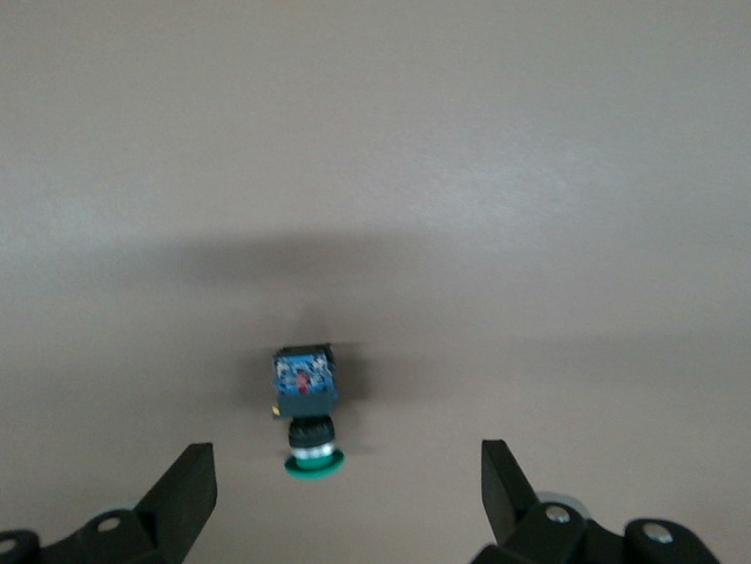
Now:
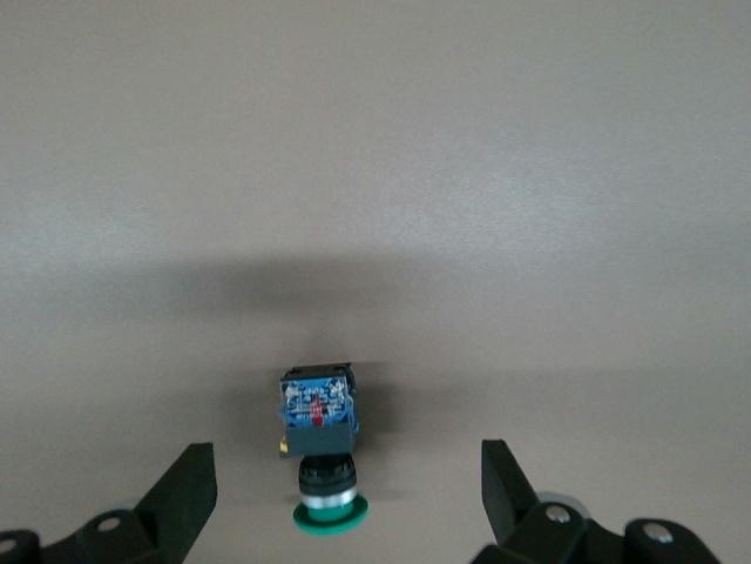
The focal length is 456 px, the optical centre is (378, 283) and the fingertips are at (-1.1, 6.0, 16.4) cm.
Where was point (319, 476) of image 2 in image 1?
[304, 433]
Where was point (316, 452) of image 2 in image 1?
[302, 415]
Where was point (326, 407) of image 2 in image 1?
[309, 379]
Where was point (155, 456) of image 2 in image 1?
[154, 414]
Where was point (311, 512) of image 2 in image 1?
[298, 462]
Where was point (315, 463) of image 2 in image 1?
[301, 423]
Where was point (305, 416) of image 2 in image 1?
[293, 386]
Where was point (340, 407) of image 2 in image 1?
[321, 379]
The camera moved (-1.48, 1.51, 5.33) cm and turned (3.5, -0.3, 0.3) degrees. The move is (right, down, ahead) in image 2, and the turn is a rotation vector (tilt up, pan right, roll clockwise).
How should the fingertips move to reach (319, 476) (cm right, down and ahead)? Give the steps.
Same point in image 1: (304, 433)
Lens distortion: small
Corrected for the turn = (304, 433) rotated by (-3.5, 0.3, -0.3) degrees = (306, 465)
Parallax in x = 306 - 319 = -13 px
Pixels from centre = 306 - 378 = -72 px
Depth = (focal length * move right - pixels from centre * move ahead) / parallax = (456 * (-1.48) - (-72) * 5.33) / (-13) = (-674.88 - (-383.76)) / (-13) = -291.12 / (-13) = 22.4 cm
Right of the camera = (x - centre x) * depth / focal length = (319 - 378) * 22.4 / 456 = -2.9 cm
Down from the camera = (y - centre y) * depth / focal length = (476 - 283) * 22.4 / 456 = 9.5 cm
Offset = (right, down, depth) - fingertips = (-2.9, 9.5, 22.4) - (-1.1, 6.0, 16.4) = (-1.8, 3.5, 6.0) cm
Between the fingers? no
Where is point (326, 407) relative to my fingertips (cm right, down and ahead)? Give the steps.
Same point in image 1: (309, 379)
Lens distortion: small
Corrected for the turn = (309, 379) rotated by (-3.5, 0.3, -0.3) degrees = (311, 409)
Parallax in x = 311 - 326 = -15 px
Pixels from centre = 311 - 378 = -67 px
Depth = (focal length * move right - pixels from centre * move ahead) / parallax = (456 * (-1.48) - (-67) * 5.33) / (-15) = (-674.88 - (-357.11)) / (-15) = -317.77 / (-15) = 21.2 cm
Right of the camera = (x - centre x) * depth / focal length = (326 - 378) * 21.2 / 456 = -2.4 cm
Down from the camera = (y - centre y) * depth / focal length = (407 - 283) * 21.2 / 456 = 5.8 cm
Offset = (right, down, depth) - fingertips = (-2.4, 5.8, 21.2) - (-1.1, 6.0, 16.4) = (-1.3, -0.2, 4.8) cm
Between the fingers? no
